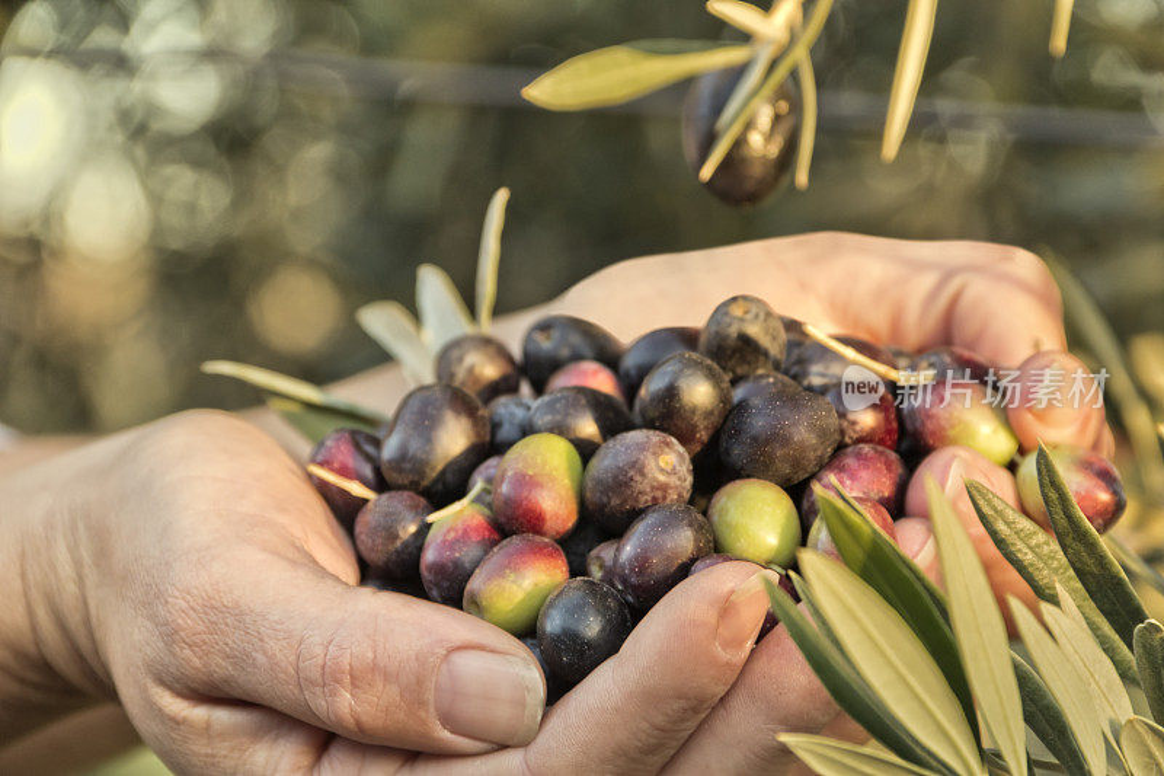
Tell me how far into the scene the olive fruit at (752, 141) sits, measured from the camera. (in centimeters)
30.4

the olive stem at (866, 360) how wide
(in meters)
0.002

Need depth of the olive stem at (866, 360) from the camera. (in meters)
0.290

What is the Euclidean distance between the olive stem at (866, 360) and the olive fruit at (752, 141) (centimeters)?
4.6

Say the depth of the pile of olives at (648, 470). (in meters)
0.280

